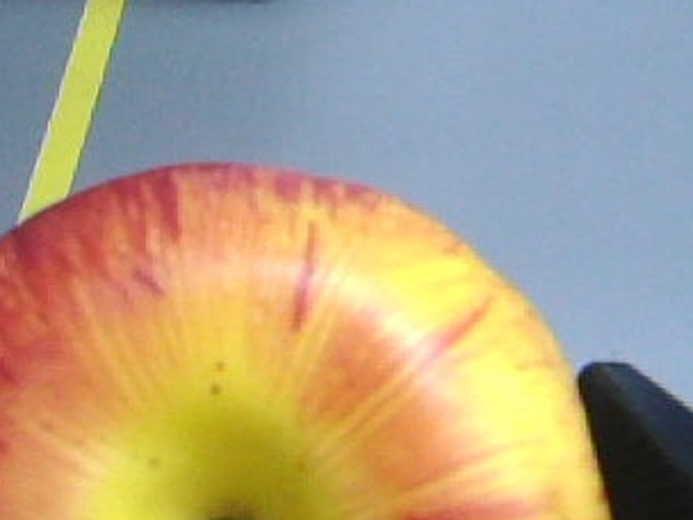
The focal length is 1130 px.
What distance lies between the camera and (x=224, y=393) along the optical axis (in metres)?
0.10

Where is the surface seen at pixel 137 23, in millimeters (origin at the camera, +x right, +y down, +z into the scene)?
(-279, -316, 1470)

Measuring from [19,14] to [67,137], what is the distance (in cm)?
22.9

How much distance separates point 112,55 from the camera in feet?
4.76

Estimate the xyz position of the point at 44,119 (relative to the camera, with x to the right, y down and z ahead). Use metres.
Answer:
(-0.389, -0.180, 1.414)

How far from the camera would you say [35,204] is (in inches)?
53.67

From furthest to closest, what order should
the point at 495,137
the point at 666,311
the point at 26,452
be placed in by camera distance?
the point at 495,137 → the point at 666,311 → the point at 26,452

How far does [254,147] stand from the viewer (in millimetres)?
1373

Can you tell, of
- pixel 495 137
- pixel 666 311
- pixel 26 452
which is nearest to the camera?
pixel 26 452

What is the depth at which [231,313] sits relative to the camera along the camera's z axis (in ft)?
0.32

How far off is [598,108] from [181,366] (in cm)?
131.0

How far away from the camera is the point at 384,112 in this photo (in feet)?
4.52

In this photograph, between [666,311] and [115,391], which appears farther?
[666,311]

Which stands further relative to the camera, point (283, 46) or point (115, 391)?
point (283, 46)

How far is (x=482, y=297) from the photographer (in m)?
0.10

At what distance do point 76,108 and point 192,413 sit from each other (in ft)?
4.53

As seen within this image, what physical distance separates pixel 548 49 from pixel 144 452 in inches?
53.50

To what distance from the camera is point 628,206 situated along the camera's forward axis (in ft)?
4.25

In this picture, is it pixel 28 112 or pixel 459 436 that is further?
pixel 28 112

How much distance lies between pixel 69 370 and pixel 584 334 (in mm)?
1175

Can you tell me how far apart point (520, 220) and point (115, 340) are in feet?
4.01

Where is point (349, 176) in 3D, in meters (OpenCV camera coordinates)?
(0.004, -0.103, 1.396)

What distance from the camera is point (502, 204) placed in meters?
1.31
